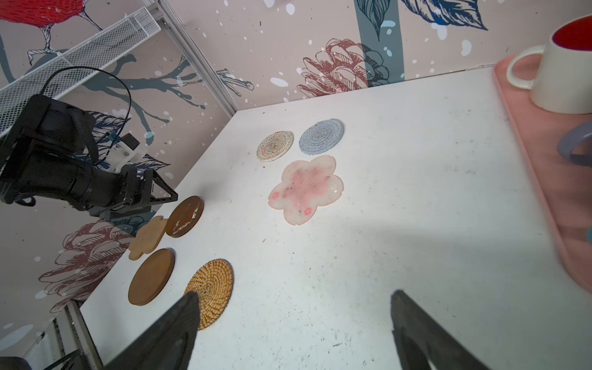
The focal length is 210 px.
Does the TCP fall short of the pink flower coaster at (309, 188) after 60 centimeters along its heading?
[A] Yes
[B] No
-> [B]
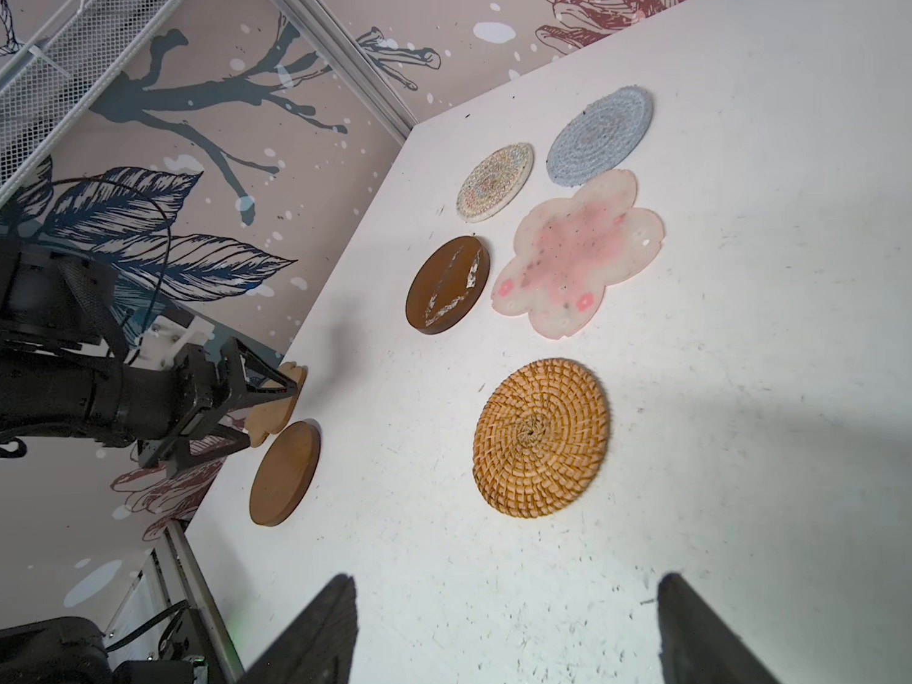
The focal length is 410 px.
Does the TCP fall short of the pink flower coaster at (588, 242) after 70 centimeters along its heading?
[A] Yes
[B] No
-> [B]
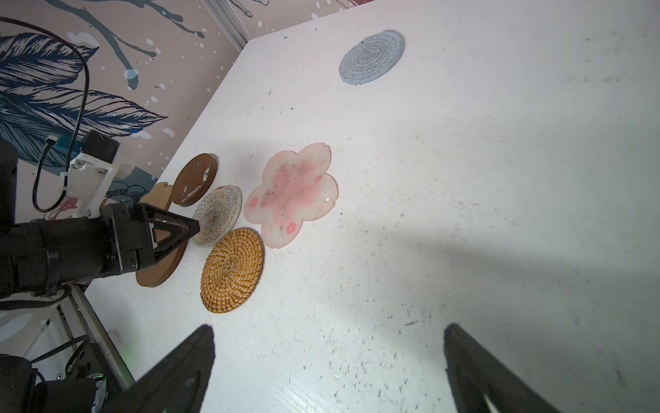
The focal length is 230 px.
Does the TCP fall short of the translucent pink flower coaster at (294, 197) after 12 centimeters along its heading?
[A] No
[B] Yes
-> [B]
